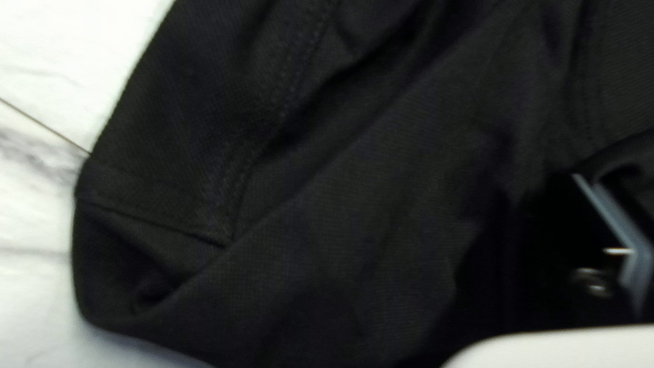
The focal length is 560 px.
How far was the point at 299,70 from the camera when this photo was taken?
131 millimetres

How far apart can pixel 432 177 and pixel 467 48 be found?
33 mm

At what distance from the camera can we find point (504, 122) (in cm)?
15.5

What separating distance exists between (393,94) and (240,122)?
3.9cm

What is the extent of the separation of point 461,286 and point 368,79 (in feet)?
0.21

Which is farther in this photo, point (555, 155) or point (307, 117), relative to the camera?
point (555, 155)

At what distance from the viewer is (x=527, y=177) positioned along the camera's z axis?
0.16 metres

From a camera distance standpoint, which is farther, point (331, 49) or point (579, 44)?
point (579, 44)

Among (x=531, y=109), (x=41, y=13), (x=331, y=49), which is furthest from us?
(x=531, y=109)

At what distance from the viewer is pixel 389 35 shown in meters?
0.14

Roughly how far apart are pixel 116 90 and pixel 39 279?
0.04m

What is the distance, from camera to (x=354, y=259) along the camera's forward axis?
0.13 m

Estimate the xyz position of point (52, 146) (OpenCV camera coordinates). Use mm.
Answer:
(-56, -8, 118)

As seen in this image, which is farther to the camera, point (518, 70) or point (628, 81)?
point (628, 81)

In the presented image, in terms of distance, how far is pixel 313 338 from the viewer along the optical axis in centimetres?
14.0

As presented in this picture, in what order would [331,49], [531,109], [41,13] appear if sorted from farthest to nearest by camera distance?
[531,109]
[331,49]
[41,13]

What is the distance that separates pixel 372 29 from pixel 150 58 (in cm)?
5.1

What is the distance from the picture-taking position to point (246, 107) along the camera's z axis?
0.13 metres

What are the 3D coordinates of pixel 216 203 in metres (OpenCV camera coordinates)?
(-0.024, 0.004, 0.127)

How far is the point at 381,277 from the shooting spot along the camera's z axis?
0.14 meters

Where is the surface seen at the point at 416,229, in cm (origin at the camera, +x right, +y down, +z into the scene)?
(2.4, 1.2, 14.9)

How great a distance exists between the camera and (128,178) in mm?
119
